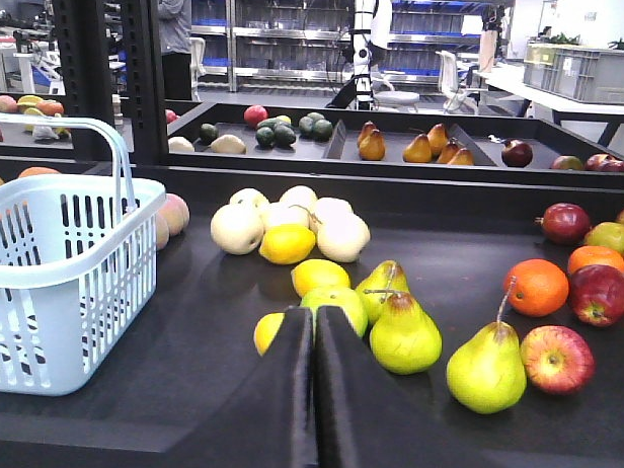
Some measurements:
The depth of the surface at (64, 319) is 45.8 centimeters.
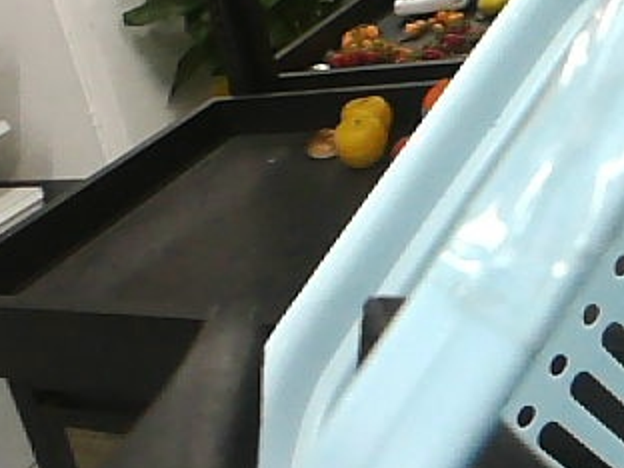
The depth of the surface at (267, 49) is 174.5 centimeters.
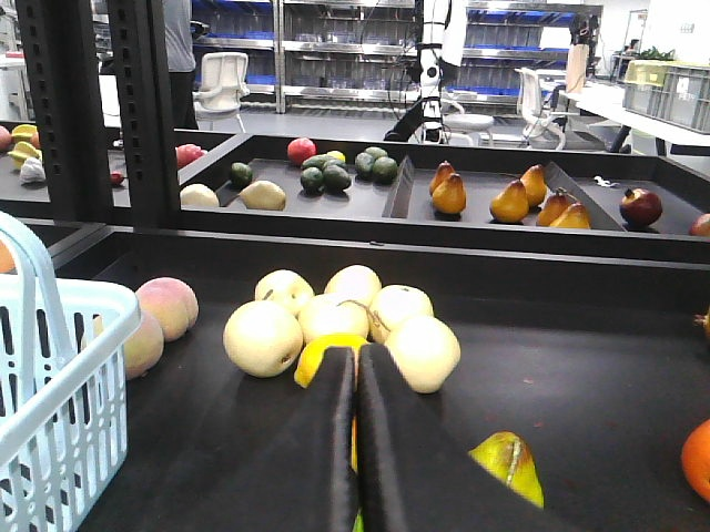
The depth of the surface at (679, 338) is 72.4 centimeters.
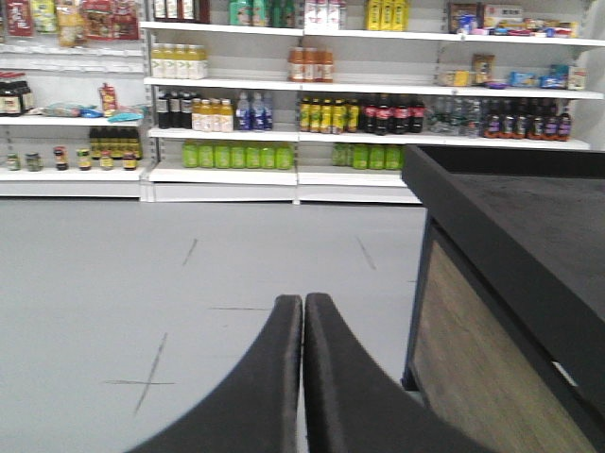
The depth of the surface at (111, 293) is 185.6 centimeters.
